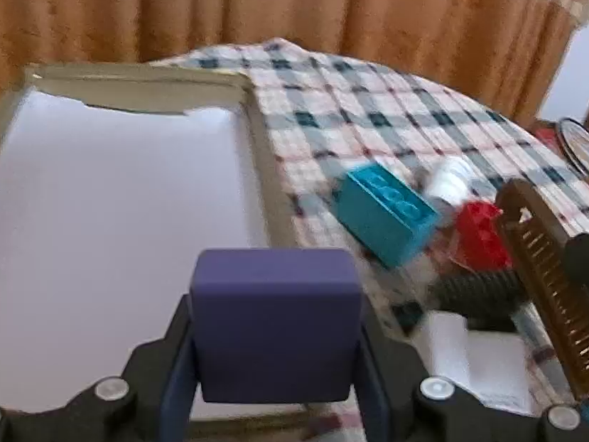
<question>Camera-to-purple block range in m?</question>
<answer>approx. 0.093 meters</answer>
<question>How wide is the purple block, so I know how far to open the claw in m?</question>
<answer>approx. 0.038 meters</answer>
